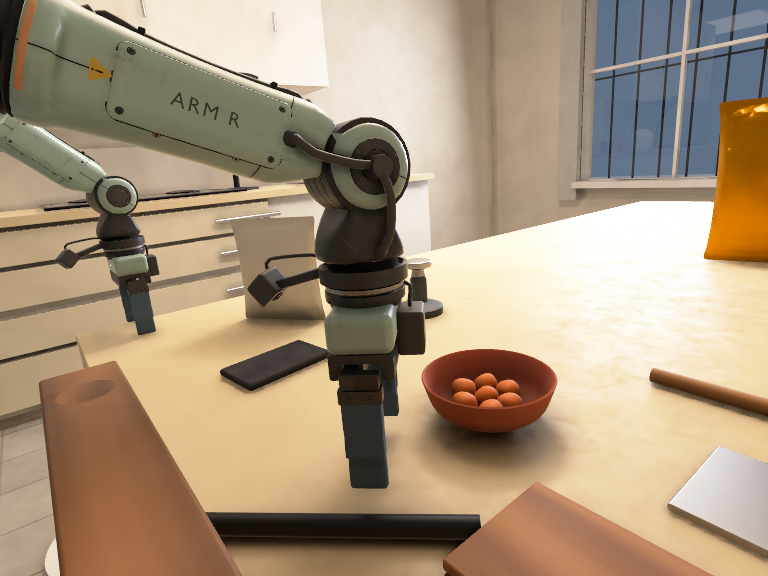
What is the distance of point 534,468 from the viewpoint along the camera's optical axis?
0.385 metres

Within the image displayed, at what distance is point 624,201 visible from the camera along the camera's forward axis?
3.839 metres

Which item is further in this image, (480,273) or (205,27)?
(205,27)

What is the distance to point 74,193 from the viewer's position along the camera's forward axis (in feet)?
8.621

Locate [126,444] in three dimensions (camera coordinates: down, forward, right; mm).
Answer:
(65, 192, -107)

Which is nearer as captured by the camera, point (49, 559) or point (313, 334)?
point (313, 334)

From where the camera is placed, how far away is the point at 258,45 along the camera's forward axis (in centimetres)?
269.3

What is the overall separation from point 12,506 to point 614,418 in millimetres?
1895

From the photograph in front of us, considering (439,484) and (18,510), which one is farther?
(18,510)

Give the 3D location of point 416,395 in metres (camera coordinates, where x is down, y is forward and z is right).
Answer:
(0.121, 0.520, 0.037)

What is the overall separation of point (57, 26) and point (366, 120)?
0.565 ft

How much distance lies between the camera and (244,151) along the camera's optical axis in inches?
11.16

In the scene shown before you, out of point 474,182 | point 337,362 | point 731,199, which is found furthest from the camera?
point 474,182

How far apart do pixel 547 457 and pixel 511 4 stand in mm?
4842

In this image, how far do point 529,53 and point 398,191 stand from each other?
4593mm

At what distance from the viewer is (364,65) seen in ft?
12.119

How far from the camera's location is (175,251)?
229.8cm

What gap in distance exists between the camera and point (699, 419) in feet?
1.426

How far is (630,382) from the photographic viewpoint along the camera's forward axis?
512 millimetres

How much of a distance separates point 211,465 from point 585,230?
1.358 metres

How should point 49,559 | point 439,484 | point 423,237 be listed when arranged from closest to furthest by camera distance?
1. point 439,484
2. point 49,559
3. point 423,237

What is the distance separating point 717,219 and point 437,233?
3552mm

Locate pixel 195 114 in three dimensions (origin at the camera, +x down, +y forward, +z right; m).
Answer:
(-0.100, 0.266, -0.109)
